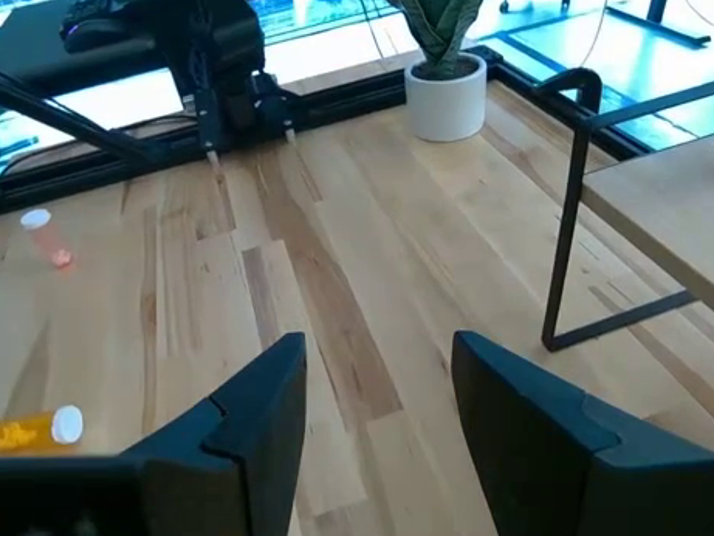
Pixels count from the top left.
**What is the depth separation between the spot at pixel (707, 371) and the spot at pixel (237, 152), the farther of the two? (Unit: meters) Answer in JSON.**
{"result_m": 0.317}

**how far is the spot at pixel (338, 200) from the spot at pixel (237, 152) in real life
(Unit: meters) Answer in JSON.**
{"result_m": 0.195}

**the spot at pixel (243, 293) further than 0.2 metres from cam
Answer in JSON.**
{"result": true}

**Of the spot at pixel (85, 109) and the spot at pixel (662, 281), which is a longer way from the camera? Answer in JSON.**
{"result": "spot at pixel (85, 109)"}

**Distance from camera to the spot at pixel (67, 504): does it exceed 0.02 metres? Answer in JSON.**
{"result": true}

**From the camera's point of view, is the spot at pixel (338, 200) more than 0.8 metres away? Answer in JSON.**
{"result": false}

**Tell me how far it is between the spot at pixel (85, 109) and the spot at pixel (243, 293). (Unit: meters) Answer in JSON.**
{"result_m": 0.622}

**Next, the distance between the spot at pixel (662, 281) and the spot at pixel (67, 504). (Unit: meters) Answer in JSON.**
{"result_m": 0.459}

